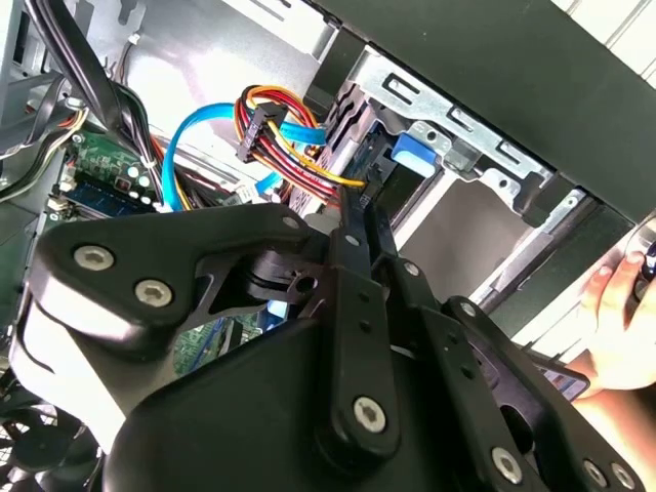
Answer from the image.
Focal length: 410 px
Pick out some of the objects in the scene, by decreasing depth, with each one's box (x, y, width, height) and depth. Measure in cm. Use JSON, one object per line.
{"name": "green circuit board", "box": [173, 322, 47, 54], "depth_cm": 39.5}
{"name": "black cooling fan", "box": [0, 370, 99, 122], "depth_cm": 31.5}
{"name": "green circuit board", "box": [73, 131, 80, 63], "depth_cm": 29.6}
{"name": "black cable bundle", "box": [0, 131, 66, 71], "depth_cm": 29.5}
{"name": "black cable bundle", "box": [24, 75, 42, 72], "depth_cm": 21.3}
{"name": "black cable bundle", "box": [25, 0, 130, 163], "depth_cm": 19.7}
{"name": "multicolored power cable", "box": [234, 86, 131, 118], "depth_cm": 15.2}
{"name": "black power connector", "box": [237, 102, 50, 61], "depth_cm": 14.6}

